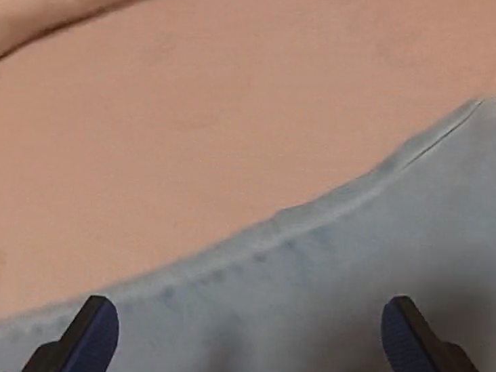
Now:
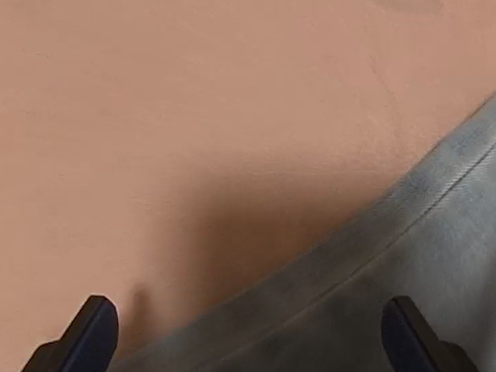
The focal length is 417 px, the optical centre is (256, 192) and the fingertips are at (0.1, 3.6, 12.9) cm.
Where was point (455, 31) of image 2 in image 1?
[438, 78]
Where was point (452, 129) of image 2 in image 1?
[415, 134]
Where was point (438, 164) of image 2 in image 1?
[399, 154]
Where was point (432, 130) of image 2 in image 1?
[401, 135]
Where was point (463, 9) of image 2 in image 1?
[450, 63]
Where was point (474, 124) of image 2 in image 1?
[432, 132]
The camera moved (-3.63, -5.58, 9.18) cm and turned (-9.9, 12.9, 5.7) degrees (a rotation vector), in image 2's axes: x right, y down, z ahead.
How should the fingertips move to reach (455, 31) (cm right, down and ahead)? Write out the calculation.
In image 1: (438, 78)
Lens distortion: noticeable, but triangulation still works here
Corrected for the turn = (438, 78) rotated by (9.9, -12.9, -5.7) degrees = (327, -7)
Shift in x = 327 - 455 = -128 px
Pixels from centre = 327 - 256 = 71 px
Depth = (focal length · move right - pixels from centre · move ahead) / shift = (417 · (-3.63) - 71 · 9.18) / (-128) = (-1513.71 - 651.78) / (-128) = -2165.49 / (-128) = 16.9 cm
Right of the camera ≈ 9.3 cm
Down from the camera ≈ -7.5 cm
From the fingertips = (right, down, depth) - fingertips = (9.3, -7.5, 16.9) - (0.1, 3.6, 12.9) = (9.2, -11.1, 4.0) cm
If I closed now, would that point be between the fingertips? no
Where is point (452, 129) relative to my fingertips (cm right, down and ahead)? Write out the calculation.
In image 1: (415, 134)
Lens distortion: noticeable, but triangulation still works here
Corrected for the turn = (415, 134) rotated by (9.9, -12.9, -5.7) degrees = (309, 52)
Shift in x = 309 - 452 = -143 px
Pixels from centre = 309 - 256 = 53 px
Depth = (focal length · move right - pixels from centre · move ahead) / shift = (417 · (-3.63) - 53 · 9.18) / (-143) = (-1513.71 - 486.54) / (-143) = -2000.25 / (-143) = 14.0 cm
Right of the camera ≈ 7.2 cm
Down from the camera ≈ -2.3 cm
From the fingertips = (right, down, depth) - fingertips = (7.2, -2.3, 14.0) - (0.1, 3.6, 12.9) = (7.1, -5.9, 1.1) cm
If I closed now, would that point be between the fingertips? no
